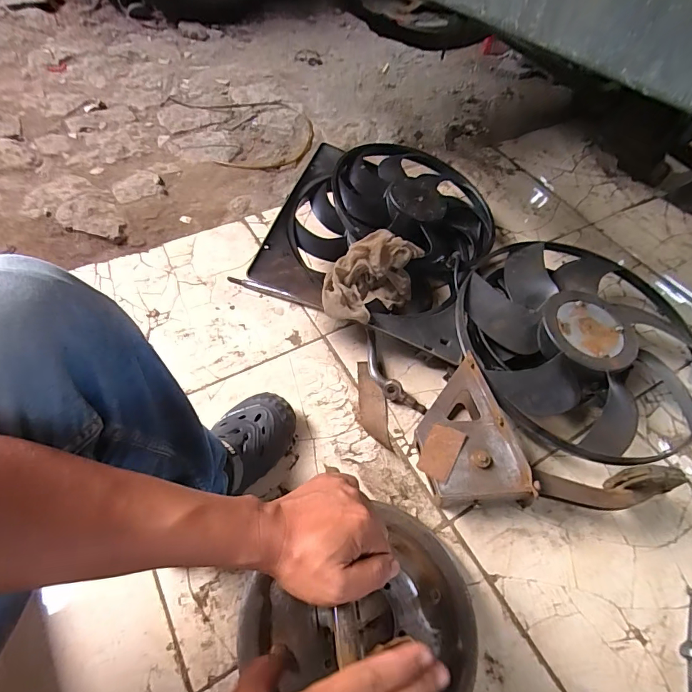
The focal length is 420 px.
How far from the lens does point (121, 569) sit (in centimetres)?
27.3

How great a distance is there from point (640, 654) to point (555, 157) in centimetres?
109.7

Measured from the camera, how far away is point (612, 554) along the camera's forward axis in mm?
628

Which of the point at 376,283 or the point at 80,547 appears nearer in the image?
the point at 80,547

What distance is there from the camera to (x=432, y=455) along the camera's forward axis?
0.640 metres

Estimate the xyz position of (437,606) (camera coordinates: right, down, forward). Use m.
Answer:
(0.121, 0.347, 0.561)

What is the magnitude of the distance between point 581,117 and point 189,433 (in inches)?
52.45

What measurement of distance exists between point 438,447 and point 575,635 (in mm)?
300

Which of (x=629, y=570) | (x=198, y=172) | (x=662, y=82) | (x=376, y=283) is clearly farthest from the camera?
(x=198, y=172)

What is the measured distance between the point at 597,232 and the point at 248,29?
1.253 metres

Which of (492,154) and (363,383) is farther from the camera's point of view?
(492,154)

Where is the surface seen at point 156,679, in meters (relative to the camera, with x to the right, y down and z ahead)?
(-0.234, 0.410, 0.518)

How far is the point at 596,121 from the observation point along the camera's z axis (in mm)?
1160

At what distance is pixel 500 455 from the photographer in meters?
0.634

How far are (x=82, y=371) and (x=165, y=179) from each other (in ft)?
2.868

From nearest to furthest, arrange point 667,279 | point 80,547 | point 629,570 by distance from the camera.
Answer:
point 80,547
point 629,570
point 667,279

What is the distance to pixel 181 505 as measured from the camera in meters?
0.285

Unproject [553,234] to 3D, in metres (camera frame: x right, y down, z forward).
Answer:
(0.489, -0.263, 0.994)

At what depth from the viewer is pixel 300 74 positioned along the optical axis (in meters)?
1.384

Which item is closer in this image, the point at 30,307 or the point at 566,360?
the point at 30,307

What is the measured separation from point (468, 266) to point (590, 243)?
0.369m

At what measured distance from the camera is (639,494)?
0.596 m

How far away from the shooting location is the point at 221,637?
545mm
